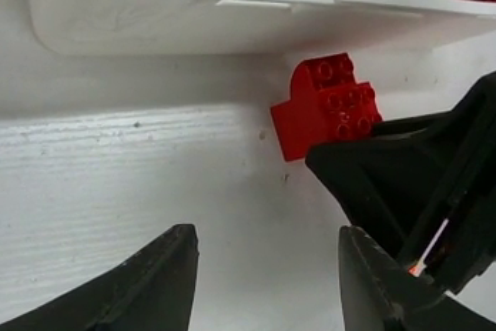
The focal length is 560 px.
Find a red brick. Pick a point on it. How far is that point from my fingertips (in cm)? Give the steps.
Where the fingertips would meet: at (274, 237), depth ≈ 14.9 cm
Red brick: at (327, 104), depth ≈ 27.2 cm
Forward = object depth − fingertip depth = 27.2 − 14.9 = 12.3 cm
Right of the fingertips ≈ 2.1 cm
Down from the fingertips ≈ -5.1 cm
Straight-line distance = √(forward² + right² + down²) = √(12.3² + 2.1² + (-5.1)²) = 13.5 cm
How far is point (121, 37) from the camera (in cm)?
22.5
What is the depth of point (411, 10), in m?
0.250
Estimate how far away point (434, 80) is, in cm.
39.7
